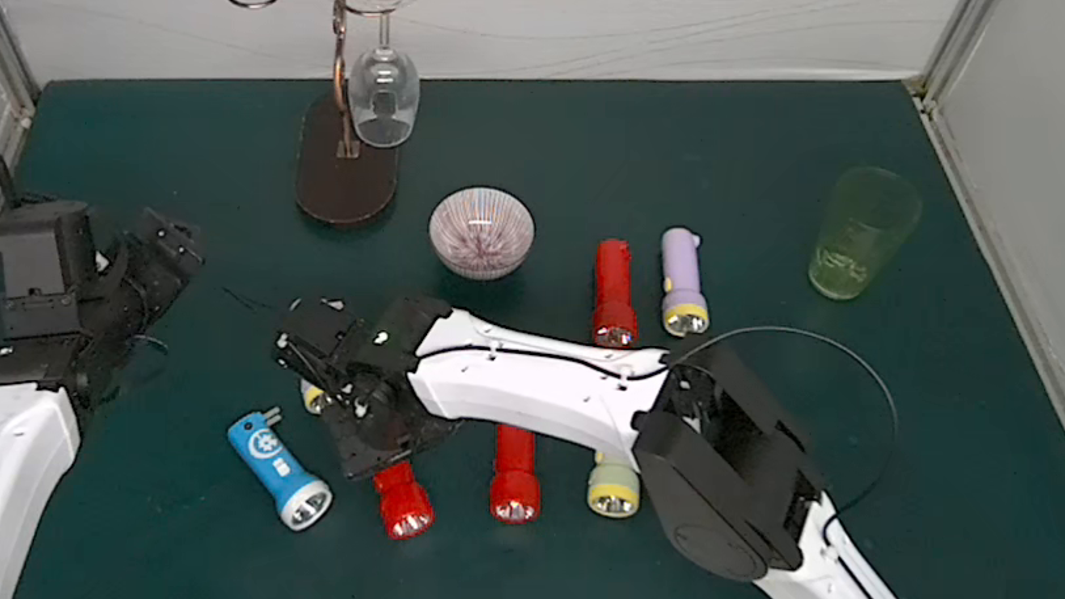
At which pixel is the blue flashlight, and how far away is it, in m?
(299, 501), 0.854 m
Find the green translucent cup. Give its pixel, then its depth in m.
(874, 205), 0.984 m
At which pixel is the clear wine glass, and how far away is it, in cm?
(381, 81), 90.8 cm
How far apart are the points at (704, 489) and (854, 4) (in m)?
0.83
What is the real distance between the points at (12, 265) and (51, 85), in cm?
68.4
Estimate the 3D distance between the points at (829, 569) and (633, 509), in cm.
28.6
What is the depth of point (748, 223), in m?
1.05
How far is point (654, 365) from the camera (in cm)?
58.7
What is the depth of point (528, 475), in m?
0.88
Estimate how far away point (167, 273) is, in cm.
77.4
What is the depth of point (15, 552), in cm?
50.3
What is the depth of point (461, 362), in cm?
64.8
